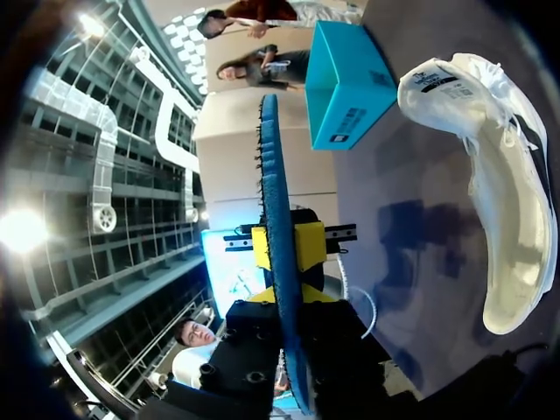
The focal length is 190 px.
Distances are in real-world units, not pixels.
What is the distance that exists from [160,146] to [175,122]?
120.9 cm

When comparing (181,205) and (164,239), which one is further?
(181,205)

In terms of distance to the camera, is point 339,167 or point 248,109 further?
point 248,109

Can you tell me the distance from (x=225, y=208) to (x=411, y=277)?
183.7 centimetres

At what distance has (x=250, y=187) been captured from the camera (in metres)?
1.814

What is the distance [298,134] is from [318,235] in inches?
65.32

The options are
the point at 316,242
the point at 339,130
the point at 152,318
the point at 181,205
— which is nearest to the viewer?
the point at 316,242

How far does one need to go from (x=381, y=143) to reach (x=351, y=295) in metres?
0.603

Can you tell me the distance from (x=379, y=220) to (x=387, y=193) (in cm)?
8.6

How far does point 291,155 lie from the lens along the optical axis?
5.559 feet

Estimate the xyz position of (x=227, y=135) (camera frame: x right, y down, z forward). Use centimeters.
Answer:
(-59.5, -74.3, 152.2)

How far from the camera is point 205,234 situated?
154.4cm

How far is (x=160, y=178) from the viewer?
460.3 centimetres

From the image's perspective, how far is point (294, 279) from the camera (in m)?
0.080

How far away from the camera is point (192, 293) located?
234.11 inches

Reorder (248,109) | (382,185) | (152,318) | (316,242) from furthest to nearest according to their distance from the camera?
1. (152,318)
2. (248,109)
3. (382,185)
4. (316,242)

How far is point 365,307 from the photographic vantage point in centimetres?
55.9

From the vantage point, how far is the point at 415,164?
293 millimetres

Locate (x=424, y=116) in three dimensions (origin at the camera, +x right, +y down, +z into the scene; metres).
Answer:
(0.100, -0.075, 0.098)

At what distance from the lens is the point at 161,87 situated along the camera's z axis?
10.146 ft

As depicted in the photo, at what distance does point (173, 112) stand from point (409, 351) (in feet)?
21.736

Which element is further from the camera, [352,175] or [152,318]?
[152,318]

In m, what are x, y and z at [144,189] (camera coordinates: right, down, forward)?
(-4.193, -0.739, 3.979)
